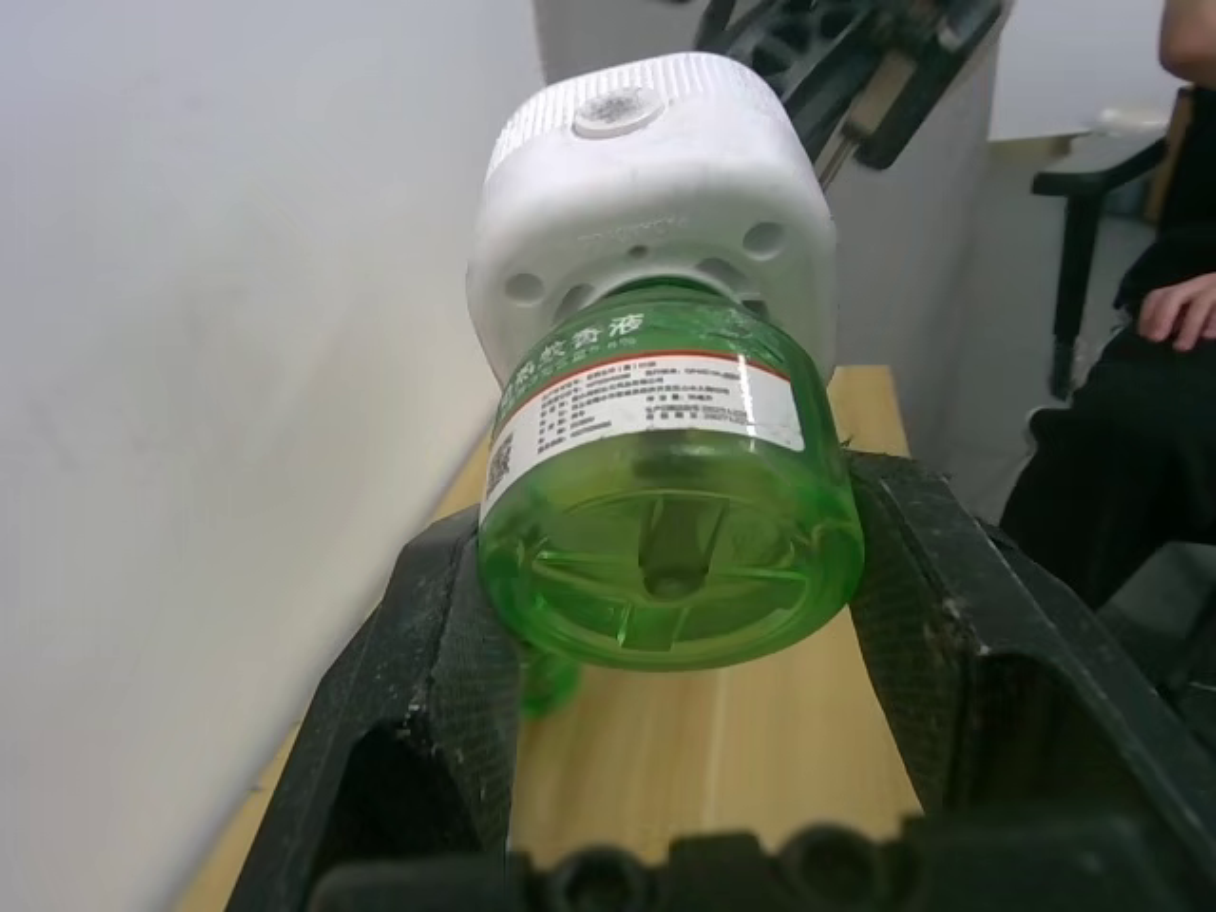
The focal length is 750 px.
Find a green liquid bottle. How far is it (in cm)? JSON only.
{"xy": [681, 409], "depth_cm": 7.3}
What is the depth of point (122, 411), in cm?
30.7
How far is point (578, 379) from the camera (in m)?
0.079
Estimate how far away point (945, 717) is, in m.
0.065
